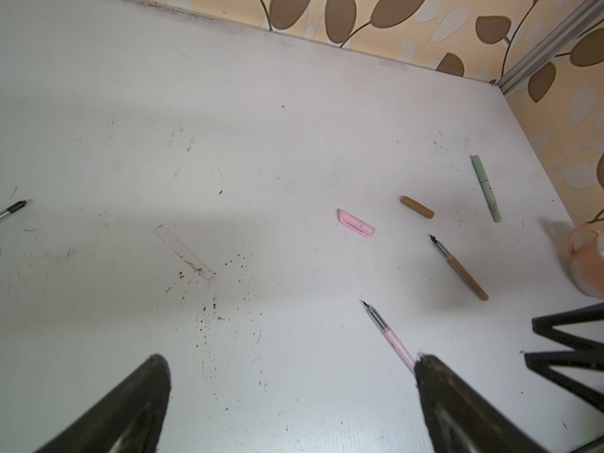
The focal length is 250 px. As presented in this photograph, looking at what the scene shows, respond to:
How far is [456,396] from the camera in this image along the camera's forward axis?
7.4 cm

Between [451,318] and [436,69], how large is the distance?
0.599 meters

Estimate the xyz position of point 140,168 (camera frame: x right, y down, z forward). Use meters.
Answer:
(-0.202, -0.068, 0.309)

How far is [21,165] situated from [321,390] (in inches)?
15.95

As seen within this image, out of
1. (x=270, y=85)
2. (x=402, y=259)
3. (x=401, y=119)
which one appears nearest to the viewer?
(x=402, y=259)

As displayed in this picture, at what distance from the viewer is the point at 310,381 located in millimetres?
283

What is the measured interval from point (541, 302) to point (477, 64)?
1.872 feet

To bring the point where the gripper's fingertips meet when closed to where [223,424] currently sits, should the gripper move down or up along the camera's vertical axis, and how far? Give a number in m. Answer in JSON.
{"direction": "down", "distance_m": 0.129}

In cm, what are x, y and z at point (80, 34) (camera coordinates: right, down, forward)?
(-32.0, -25.9, 35.3)

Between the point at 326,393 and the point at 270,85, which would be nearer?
the point at 326,393

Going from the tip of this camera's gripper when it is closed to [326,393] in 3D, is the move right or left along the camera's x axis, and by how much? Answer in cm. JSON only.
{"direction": "right", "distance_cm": 3.0}

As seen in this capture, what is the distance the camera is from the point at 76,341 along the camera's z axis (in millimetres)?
230

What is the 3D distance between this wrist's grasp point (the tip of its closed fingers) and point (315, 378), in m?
0.221

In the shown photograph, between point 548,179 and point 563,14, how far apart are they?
0.355m

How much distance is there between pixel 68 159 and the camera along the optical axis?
0.938 feet

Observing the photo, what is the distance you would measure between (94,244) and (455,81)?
801 millimetres

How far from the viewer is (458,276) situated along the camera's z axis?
1.336 ft

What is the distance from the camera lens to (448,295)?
0.388 m

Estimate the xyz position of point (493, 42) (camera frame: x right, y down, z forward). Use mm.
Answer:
(469, -422, 629)

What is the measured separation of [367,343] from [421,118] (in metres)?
0.445

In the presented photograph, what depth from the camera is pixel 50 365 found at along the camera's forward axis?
218 mm

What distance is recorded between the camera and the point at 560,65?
643 millimetres

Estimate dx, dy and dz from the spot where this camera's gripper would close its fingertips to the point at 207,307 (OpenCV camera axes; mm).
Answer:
(-101, 33, 182)

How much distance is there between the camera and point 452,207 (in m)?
0.463

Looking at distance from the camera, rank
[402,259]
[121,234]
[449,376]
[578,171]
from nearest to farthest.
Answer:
[449,376]
[121,234]
[402,259]
[578,171]

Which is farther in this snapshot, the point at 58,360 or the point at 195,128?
the point at 195,128

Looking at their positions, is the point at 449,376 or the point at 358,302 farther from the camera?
the point at 358,302
